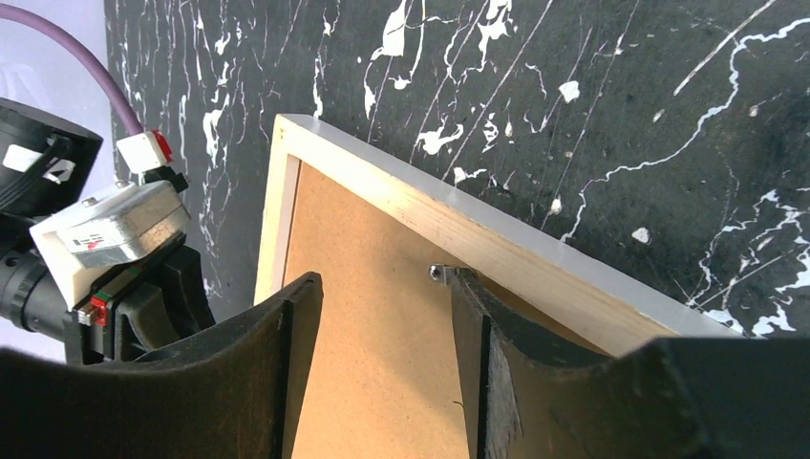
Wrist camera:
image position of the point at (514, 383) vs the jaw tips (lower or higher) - Lower.
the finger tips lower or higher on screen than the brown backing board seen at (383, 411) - Higher.
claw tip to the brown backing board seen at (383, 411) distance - 9 cm.
